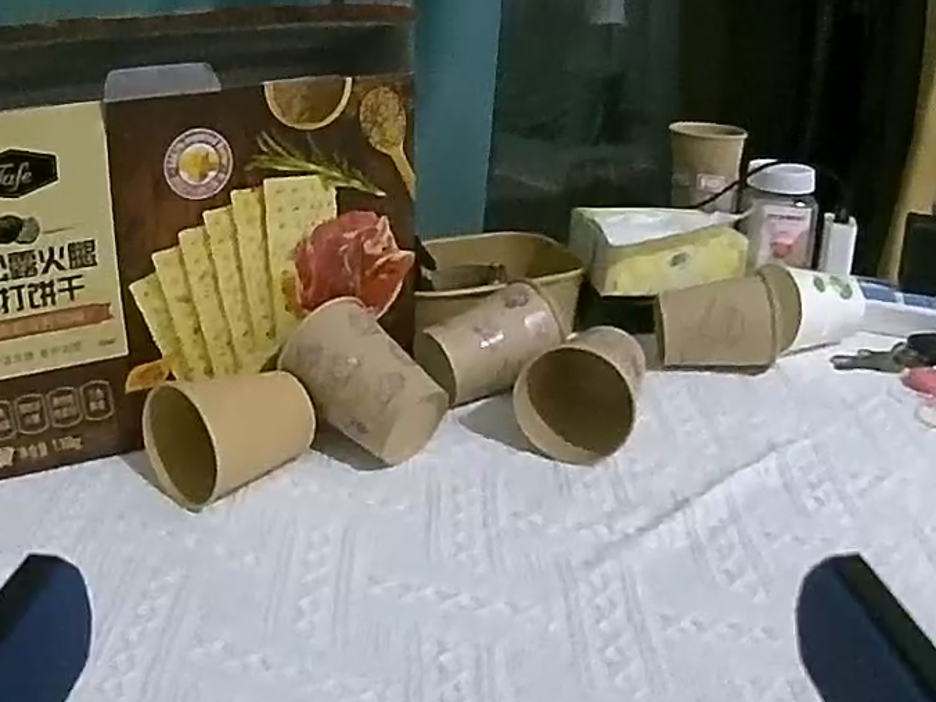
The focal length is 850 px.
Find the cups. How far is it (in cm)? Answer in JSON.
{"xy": [576, 393], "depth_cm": 51.4}
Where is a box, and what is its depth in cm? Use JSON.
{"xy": [147, 238], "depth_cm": 46.5}
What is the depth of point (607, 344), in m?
0.504
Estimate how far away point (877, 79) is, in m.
1.098
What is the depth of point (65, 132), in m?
0.421
